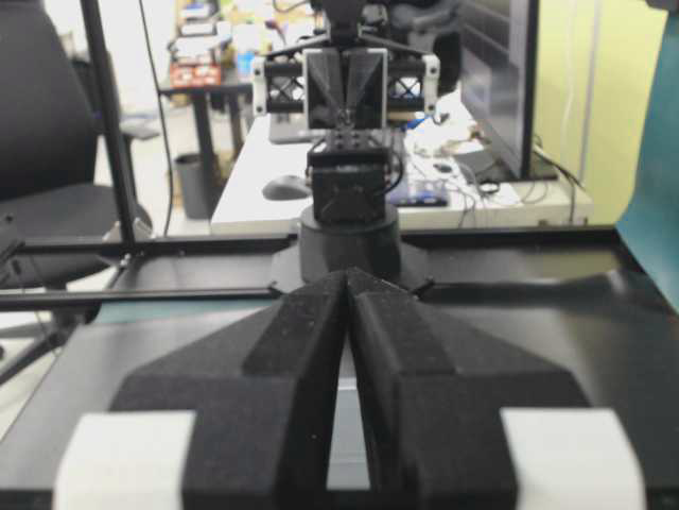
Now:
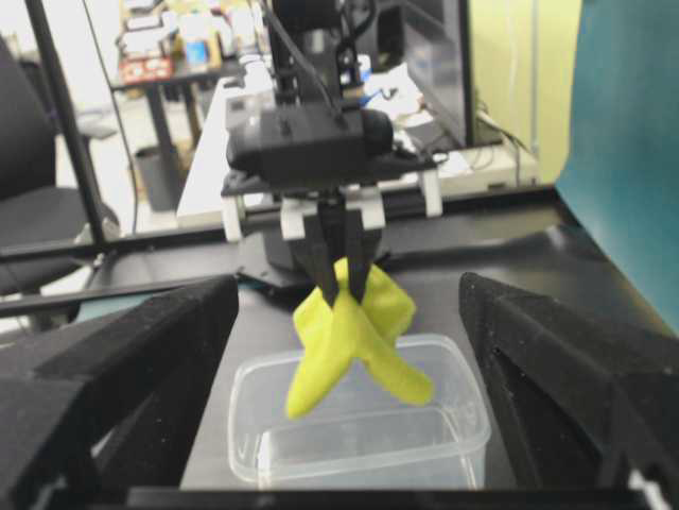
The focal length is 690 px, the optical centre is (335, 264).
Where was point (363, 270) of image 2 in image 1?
moved
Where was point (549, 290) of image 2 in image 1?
[608, 340]
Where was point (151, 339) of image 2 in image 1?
on the gripper
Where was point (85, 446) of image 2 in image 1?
on the gripper
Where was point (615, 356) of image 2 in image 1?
on the gripper
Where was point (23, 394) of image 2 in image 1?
on the gripper
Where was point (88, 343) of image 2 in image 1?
on the gripper
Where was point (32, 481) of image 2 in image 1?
on the gripper
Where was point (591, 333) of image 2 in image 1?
on the gripper
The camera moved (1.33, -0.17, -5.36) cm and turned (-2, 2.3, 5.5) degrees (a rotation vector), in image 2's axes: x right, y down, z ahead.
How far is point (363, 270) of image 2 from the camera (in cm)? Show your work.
In image 1: it moved, so can't triangulate
Depth ≈ 42.9 cm
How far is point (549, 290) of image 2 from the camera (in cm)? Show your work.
In image 1: (608, 340)
Lens distortion: small
Without the rotation = (608, 340) rotated by (2, -2.3, -5.5) degrees = (581, 290)
Parallax in x = 581 − 549 = 32 px
Pixels from centre = 581 − 335 = 246 px
Depth = (focal length × move right − pixels from centre × move ahead) / parallax = (690 × 1.33 − 246 × (-5.36)) / 32 = (917.7 − (-1318.56)) / 32 = 2236.26 / 32 = 69.9 cm
